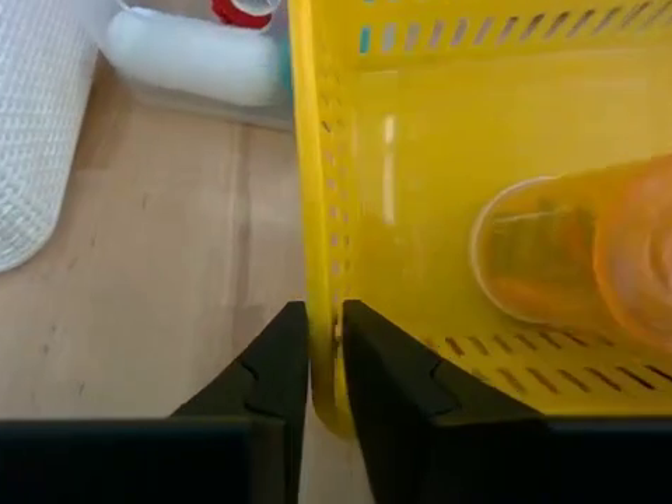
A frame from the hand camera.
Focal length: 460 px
point <494, 282> compared to point <520, 94>, nearer - point <494, 282>
point <493, 405> camera range - 6.3 cm
camera-to-point <149, 238> distance - 17.2 cm
point <513, 137> depth beyond point <310, 146> - 8.1 cm
point <576, 314> distance from lens - 13.8 cm
